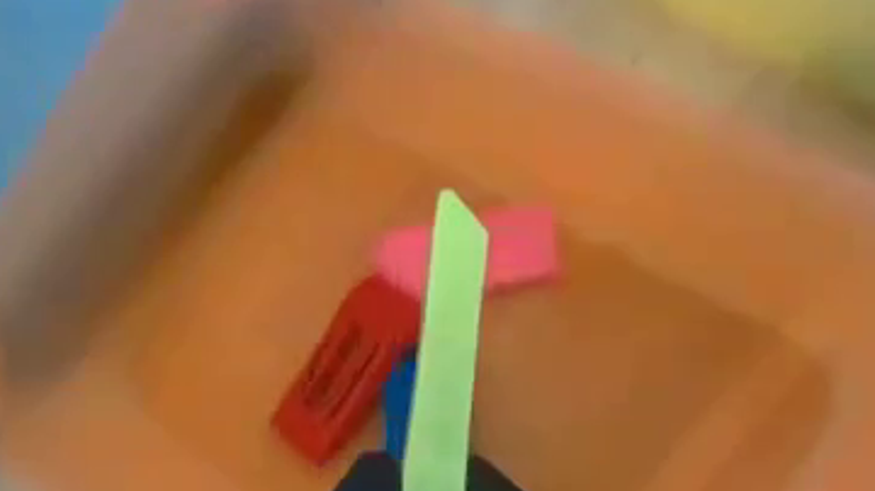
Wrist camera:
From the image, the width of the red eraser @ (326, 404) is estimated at 22 mm.
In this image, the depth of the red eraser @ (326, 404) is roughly 213 mm.
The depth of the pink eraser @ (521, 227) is 207 mm.
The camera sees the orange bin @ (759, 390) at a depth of 190 mm.
